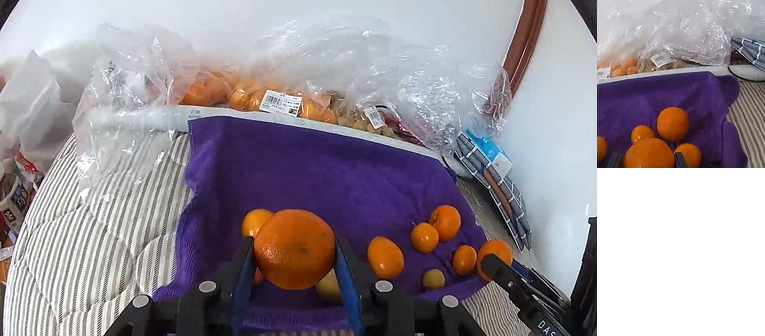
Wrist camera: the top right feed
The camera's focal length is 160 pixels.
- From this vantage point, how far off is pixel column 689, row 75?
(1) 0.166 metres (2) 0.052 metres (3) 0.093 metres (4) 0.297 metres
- 4
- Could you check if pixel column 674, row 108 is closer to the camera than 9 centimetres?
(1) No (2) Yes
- 1
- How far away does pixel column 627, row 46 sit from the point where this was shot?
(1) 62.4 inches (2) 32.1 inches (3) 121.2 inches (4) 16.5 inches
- 4
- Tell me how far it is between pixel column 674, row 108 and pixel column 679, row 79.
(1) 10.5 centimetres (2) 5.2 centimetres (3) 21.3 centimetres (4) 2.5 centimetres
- 1
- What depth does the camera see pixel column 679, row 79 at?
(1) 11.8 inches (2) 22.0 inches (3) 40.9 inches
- 1
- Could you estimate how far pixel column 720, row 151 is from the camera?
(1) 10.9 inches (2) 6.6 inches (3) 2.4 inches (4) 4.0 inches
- 2
